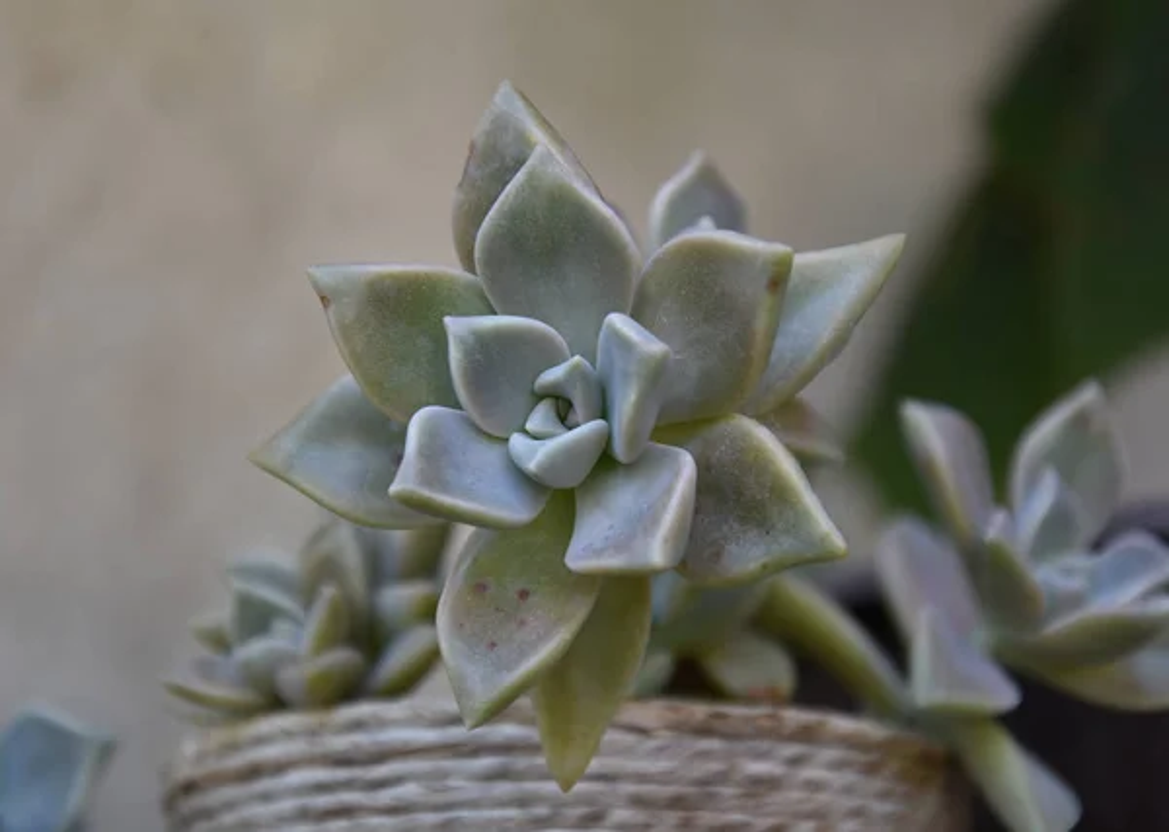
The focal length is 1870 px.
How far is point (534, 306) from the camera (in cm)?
23.6
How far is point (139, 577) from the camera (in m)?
0.39
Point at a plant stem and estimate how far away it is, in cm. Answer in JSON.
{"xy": [834, 643], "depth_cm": 29.2}
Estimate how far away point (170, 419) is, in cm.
39.5
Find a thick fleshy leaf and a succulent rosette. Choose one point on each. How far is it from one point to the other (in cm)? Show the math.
Thick fleshy leaf: at (511, 610), depth: about 22.4 cm
Succulent rosette: at (581, 412), depth: about 22.9 cm
Offset across the image: about 2.5 cm
Depth offset = 22.9 - 22.4 = 0.5 cm
Total distance = sqrt(offset across the image^2 + depth offset^2) = sqrt(2.5^2 + 0.5^2) = 2.5 cm
